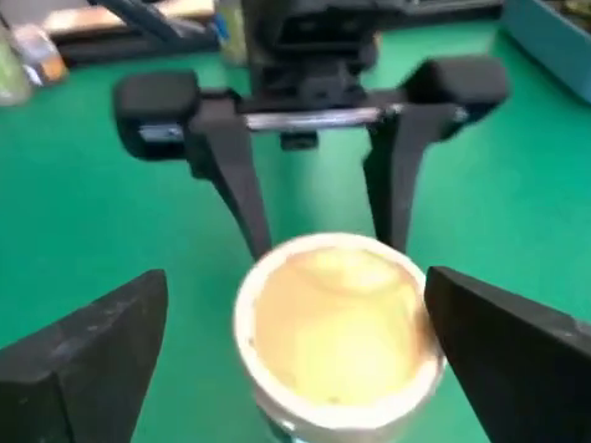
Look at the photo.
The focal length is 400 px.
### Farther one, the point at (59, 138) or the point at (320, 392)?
the point at (59, 138)

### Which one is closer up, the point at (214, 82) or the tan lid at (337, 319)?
the tan lid at (337, 319)

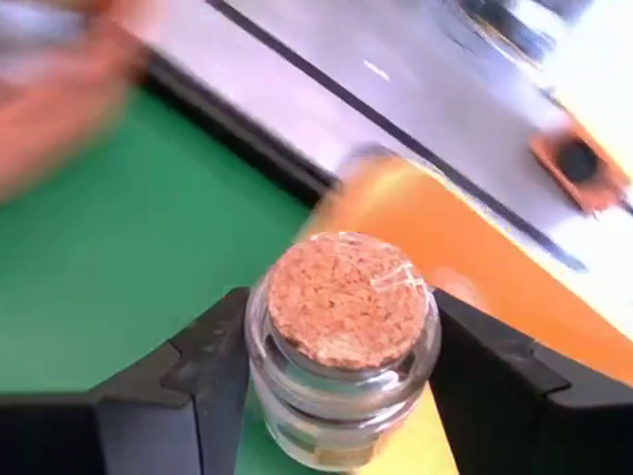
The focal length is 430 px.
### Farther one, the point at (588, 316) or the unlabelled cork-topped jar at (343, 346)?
the point at (588, 316)

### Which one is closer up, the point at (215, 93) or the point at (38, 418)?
the point at (38, 418)

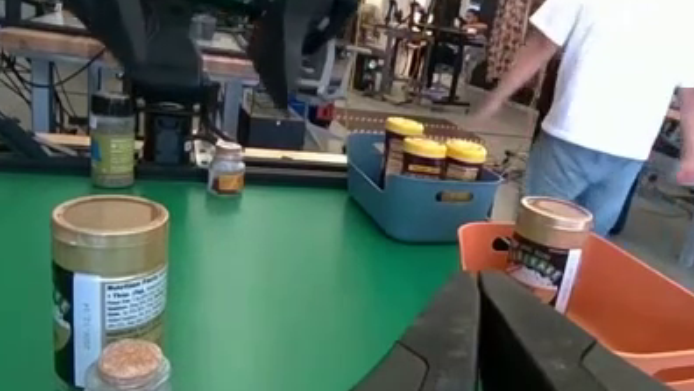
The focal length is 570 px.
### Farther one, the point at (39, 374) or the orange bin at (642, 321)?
the orange bin at (642, 321)

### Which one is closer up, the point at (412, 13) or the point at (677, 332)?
the point at (677, 332)

